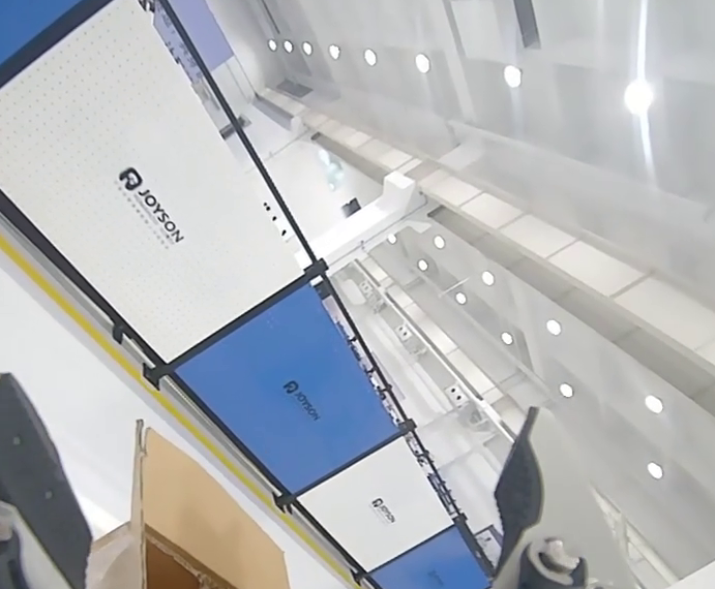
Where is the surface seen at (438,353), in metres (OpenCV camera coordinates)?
(1.684, 1.264, 10.684)

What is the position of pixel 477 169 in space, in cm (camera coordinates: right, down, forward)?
(243.5, -251.9, 1136.6)

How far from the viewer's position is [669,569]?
8.171 metres

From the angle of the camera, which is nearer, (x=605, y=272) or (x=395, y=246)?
(x=605, y=272)

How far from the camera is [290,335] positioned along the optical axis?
2.883m

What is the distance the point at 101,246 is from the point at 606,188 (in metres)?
9.007

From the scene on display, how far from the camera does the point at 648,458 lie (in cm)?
954.8

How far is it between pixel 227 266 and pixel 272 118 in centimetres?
1043.1

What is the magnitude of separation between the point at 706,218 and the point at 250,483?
8198 mm

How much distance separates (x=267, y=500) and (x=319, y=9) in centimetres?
1215.9

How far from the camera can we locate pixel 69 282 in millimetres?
2365

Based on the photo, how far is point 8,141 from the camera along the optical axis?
199.6cm

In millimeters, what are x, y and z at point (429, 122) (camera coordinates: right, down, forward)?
(1477, -3587, 11620)

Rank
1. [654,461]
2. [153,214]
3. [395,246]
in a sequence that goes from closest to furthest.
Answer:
[153,214]
[654,461]
[395,246]

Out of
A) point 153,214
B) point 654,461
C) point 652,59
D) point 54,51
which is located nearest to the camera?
point 54,51

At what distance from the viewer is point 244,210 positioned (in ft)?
8.169

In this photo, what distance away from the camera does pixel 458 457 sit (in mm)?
9586

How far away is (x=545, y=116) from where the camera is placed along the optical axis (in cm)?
965.3

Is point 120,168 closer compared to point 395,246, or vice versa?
point 120,168

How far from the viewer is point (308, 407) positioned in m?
3.164

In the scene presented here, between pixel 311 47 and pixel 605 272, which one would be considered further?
pixel 311 47

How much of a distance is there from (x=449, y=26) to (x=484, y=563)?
9117 millimetres

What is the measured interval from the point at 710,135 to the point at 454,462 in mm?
6342
